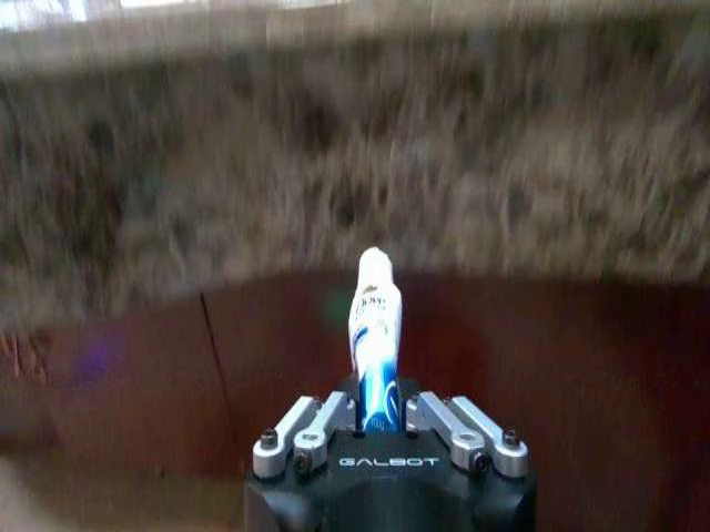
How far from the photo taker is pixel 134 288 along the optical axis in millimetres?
387

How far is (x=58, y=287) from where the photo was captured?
373 millimetres
